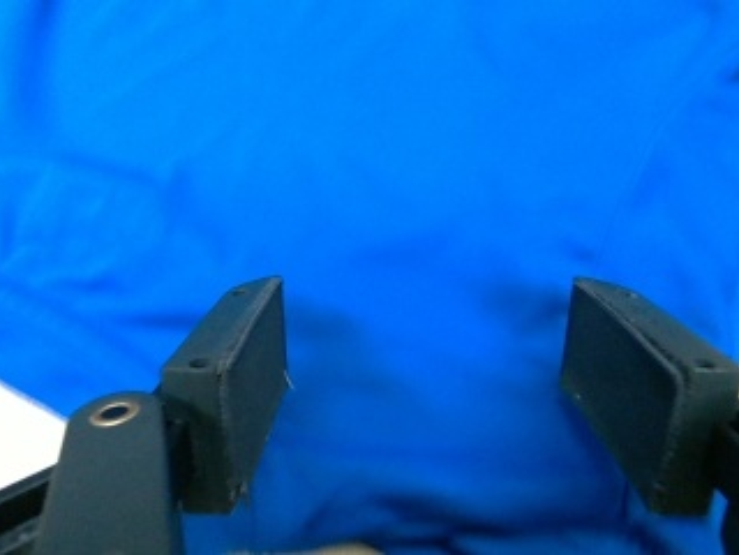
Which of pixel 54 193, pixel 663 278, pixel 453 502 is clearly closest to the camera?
pixel 453 502

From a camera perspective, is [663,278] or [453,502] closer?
[453,502]

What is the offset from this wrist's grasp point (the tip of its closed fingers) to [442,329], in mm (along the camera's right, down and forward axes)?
(5, 3, 1)

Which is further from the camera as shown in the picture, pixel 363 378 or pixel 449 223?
pixel 449 223

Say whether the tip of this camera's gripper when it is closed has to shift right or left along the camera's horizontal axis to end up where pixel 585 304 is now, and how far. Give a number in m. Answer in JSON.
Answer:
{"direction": "right", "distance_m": 0.027}

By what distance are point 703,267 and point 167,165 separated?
0.141m

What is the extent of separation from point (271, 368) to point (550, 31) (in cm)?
14.7

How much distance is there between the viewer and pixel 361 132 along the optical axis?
152 millimetres

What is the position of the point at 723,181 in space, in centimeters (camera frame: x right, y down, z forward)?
(10.2, -2.8, 14.1)

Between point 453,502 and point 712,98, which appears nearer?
point 453,502

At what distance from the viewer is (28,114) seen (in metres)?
0.157

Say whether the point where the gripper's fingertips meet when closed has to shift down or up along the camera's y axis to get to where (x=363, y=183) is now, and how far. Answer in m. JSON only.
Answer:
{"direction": "up", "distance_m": 0.034}

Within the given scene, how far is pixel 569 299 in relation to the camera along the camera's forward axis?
116 mm

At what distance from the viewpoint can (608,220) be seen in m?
0.128

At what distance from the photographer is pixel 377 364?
10.8cm

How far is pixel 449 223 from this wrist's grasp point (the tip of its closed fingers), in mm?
29

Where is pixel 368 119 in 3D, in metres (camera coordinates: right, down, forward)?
(0.000, -0.048, 0.153)

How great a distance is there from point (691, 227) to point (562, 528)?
0.080m

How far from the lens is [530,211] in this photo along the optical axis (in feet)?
0.432

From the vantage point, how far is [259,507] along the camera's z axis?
92 mm

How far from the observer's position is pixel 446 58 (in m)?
0.161

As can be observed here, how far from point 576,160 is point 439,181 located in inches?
1.59

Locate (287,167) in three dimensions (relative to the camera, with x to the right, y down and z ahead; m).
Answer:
(-0.023, -0.031, 0.144)

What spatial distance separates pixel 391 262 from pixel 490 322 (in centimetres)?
2.8

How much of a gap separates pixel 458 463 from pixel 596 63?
137 mm

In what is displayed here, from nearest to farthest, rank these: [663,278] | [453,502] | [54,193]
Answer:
[453,502] → [663,278] → [54,193]

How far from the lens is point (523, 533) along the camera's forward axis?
9.0 centimetres
